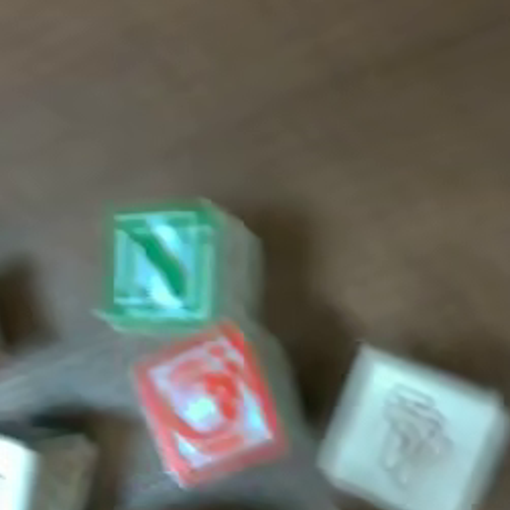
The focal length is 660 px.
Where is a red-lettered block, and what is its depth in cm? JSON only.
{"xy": [214, 385], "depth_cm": 15.8}
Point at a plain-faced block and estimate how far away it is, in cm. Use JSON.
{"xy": [15, 468], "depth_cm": 17.4}
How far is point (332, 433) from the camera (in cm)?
14.8
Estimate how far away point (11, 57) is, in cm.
22.3
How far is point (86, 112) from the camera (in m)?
0.21
